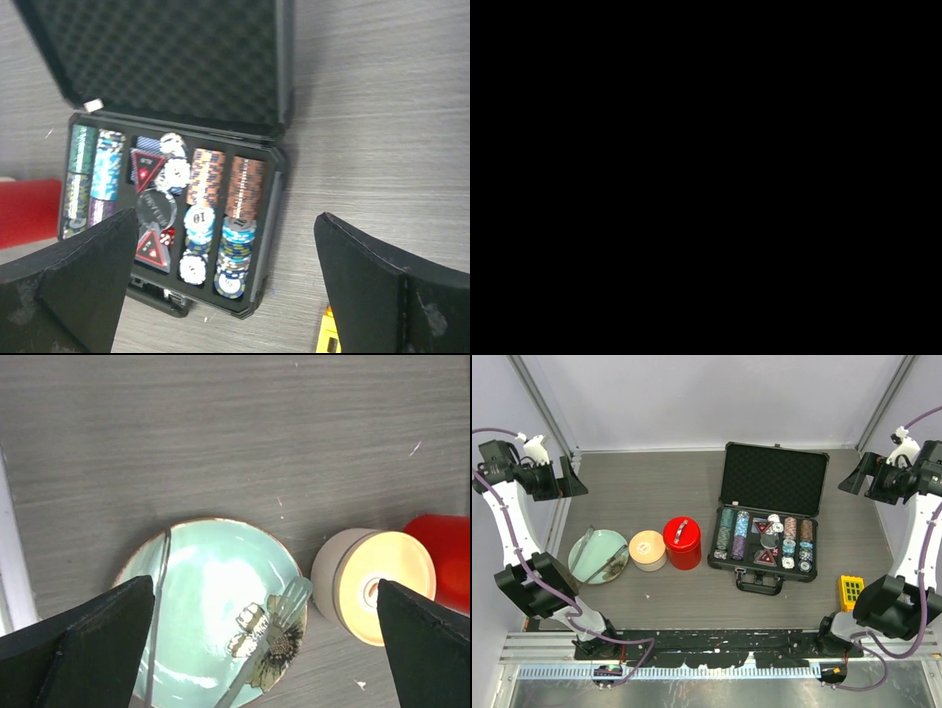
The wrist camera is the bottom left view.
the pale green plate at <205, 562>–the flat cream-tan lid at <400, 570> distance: 194 mm.
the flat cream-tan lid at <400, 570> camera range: 369 mm.
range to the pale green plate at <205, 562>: 377 mm.
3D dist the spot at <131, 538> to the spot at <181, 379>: 159 mm.
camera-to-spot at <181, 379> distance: 373 mm.
